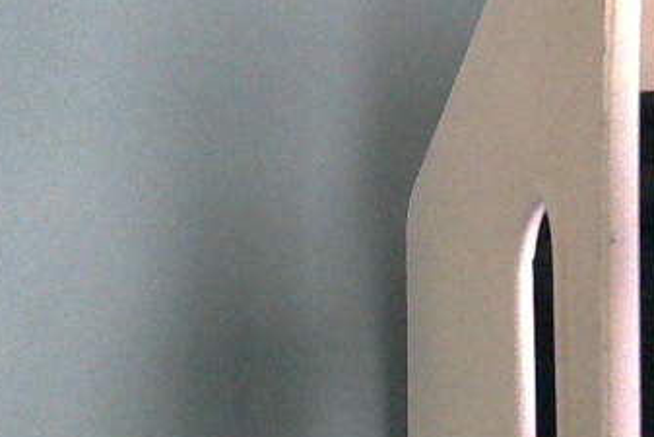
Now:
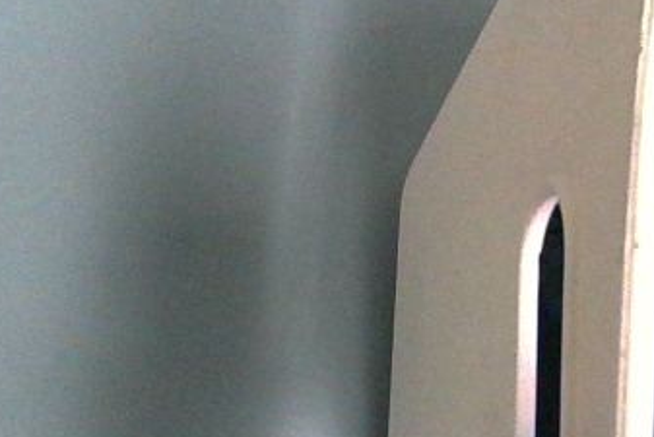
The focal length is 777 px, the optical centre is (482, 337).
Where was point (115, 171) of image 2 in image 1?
[113, 308]
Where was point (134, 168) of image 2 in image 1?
[129, 303]
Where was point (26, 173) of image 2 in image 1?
[39, 317]
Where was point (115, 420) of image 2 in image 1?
out of view
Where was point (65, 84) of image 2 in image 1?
[68, 239]
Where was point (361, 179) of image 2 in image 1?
[324, 293]
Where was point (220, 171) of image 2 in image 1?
[201, 299]
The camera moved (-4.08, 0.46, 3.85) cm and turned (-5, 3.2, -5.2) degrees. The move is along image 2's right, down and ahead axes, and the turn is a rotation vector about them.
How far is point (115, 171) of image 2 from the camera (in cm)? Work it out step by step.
Match in image 1: (113, 308)
Lens distortion: small
Corrected for the turn = (113, 308) rotated by (5, -3.2, 5.2) degrees = (62, 201)
Shift in x = 62 - 115 = -53 px
Pixels from centre = 62 - 482 = -420 px
Depth = (focal length × move right - pixels from centre × move ahead) / shift = (777 × (-4.08) - (-420) × 3.85) / (-53) = (-3170.16 - (-1617)) / (-53) = -1553.16 / (-53) = 29.3 cm
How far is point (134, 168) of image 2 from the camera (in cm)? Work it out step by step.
Match in image 1: (129, 303)
Lens distortion: small
Corrected for the turn = (129, 303) rotated by (5, -3.2, 5.2) degrees = (79, 198)
Shift in x = 79 - 134 = -55 px
Pixels from centre = 79 - 482 = -403 px
Depth = (focal length × move right - pixels from centre × move ahead) / shift = (777 × (-4.08) - (-403) × 3.85) / (-55) = (-3170.16 - (-1551.55)) / (-55) = -1618.61 / (-55) = 29.4 cm
